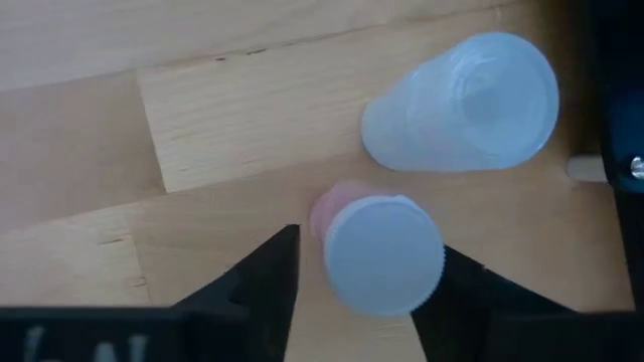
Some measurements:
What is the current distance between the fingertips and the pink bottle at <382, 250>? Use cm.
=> 4.0 centimetres
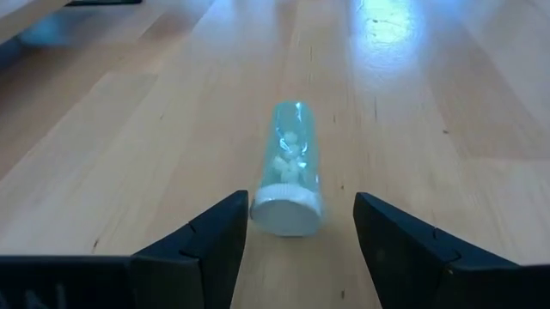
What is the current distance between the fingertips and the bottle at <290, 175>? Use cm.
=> 1.3 centimetres
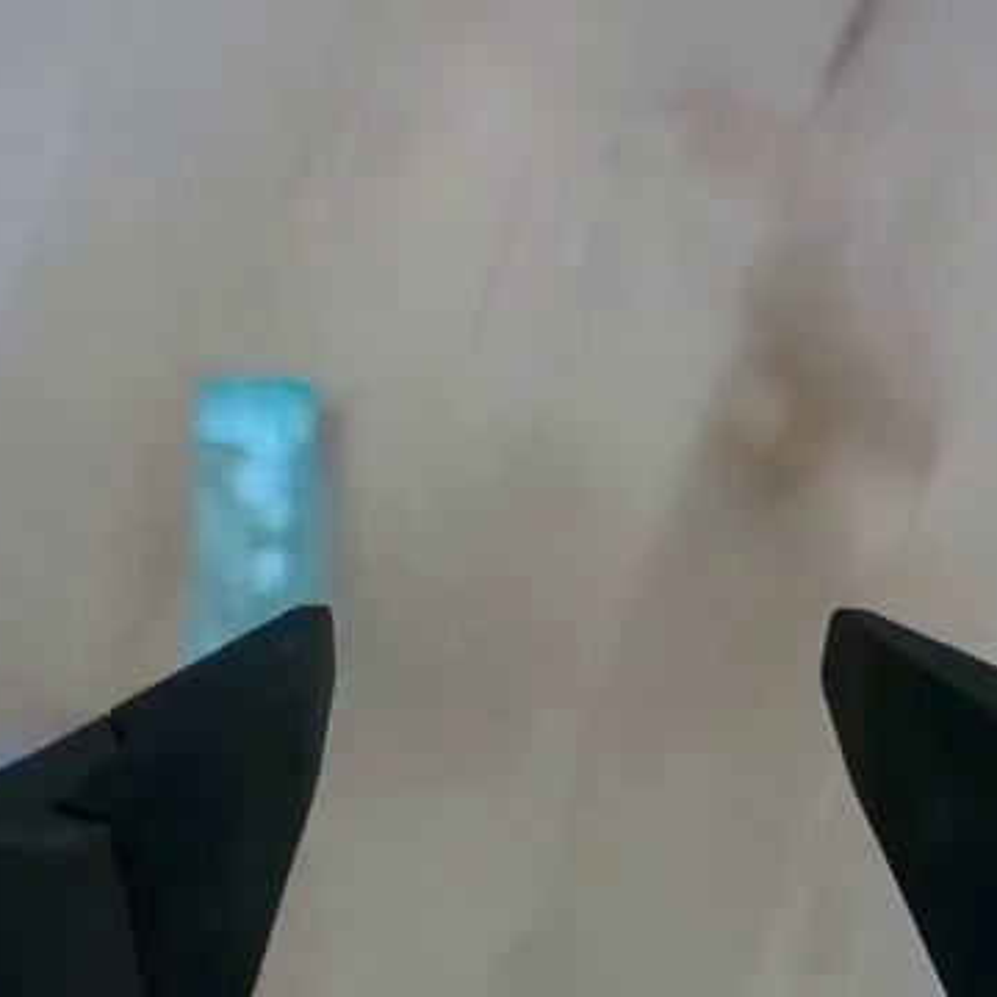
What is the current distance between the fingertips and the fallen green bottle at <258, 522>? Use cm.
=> 9.3 centimetres
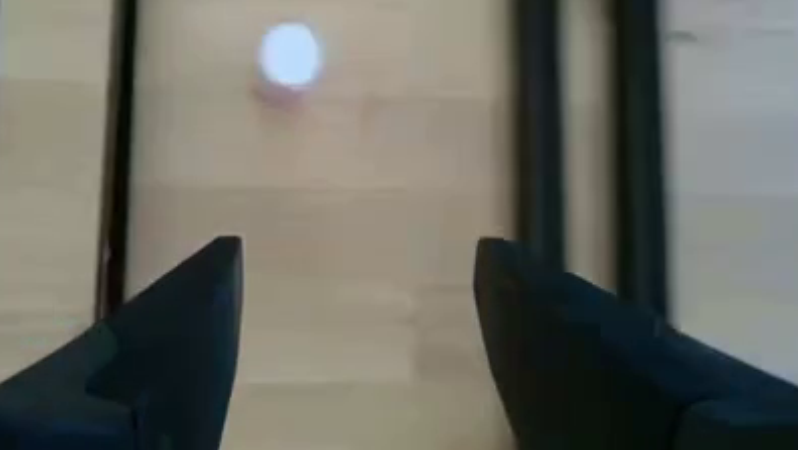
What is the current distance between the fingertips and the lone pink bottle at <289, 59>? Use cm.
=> 17.6 centimetres
